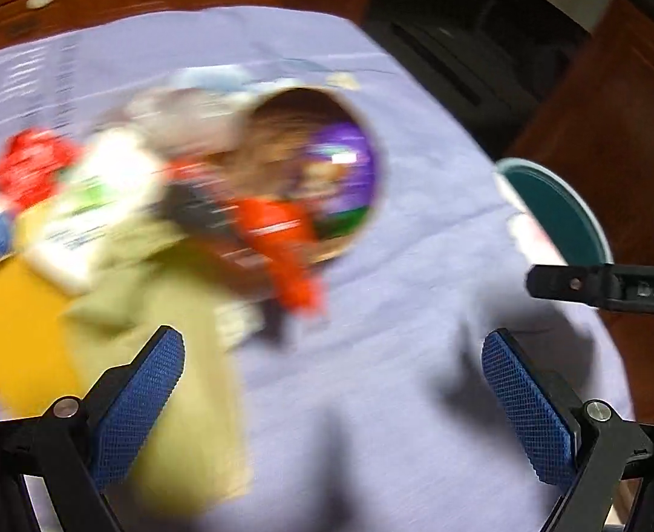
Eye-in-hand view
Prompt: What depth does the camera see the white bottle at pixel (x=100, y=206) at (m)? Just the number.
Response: 0.161

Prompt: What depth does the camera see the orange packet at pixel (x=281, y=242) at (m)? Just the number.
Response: 0.178

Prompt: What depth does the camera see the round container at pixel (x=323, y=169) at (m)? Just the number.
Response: 0.209

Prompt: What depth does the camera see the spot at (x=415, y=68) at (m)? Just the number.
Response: 0.850

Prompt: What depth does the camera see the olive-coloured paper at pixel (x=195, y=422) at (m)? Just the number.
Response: 0.155

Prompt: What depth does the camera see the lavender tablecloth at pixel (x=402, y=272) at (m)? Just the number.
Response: 0.255

